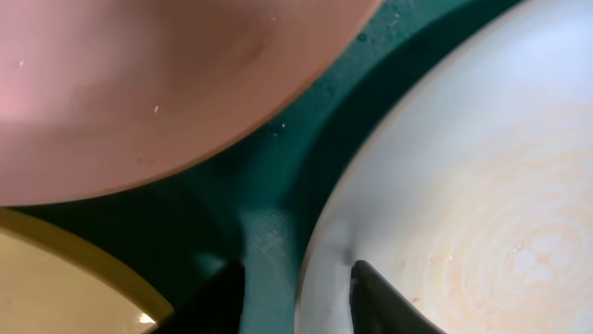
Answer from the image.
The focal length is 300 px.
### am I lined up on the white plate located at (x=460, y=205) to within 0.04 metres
Nope

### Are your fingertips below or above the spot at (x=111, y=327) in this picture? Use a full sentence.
The fingertips appear above the spot at (x=111, y=327) in the picture.

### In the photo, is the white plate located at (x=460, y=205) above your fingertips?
Yep.

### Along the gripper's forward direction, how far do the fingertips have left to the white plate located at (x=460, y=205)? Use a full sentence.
Moving straight along its axis, the tool tip reaches the level of the white plate located at (x=460, y=205) after 15 millimetres.

